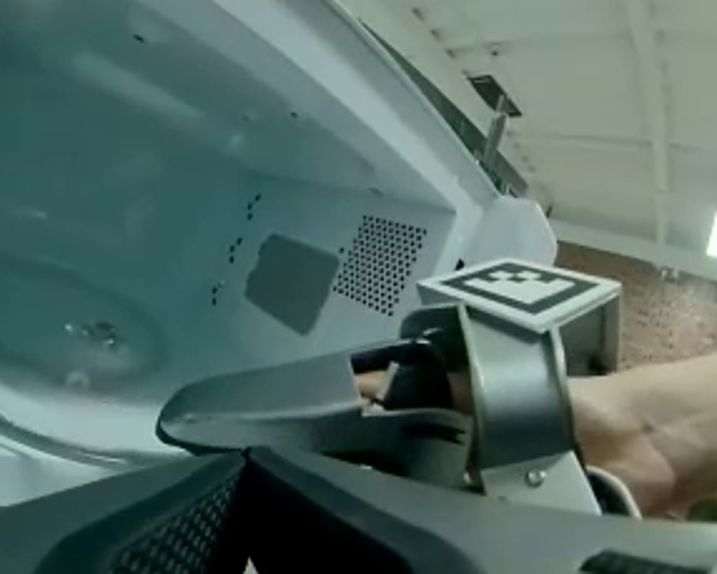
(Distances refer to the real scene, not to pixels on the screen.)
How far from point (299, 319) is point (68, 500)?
0.846ft

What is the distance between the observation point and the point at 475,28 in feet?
8.175

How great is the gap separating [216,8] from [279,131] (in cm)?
20.0

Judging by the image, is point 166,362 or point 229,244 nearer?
point 166,362

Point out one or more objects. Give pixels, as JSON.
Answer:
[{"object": "clear glass turntable plate", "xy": [53, 327]}]

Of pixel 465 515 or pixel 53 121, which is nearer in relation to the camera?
pixel 465 515

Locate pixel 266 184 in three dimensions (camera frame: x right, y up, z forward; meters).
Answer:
(-0.094, 0.110, 0.384)

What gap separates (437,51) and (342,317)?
3281mm

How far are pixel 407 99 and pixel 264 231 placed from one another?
22.6 cm

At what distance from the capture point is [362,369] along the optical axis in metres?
0.159

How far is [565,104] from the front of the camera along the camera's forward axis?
2.962 metres

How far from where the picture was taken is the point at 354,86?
156 mm

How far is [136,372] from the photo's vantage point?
226mm

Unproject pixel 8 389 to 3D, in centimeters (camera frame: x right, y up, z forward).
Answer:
(-16.5, -5.4, 12.9)

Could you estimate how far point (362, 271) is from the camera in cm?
29.1

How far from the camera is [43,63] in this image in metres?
0.207

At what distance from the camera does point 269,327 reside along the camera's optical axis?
0.333m

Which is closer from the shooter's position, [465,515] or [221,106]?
[465,515]
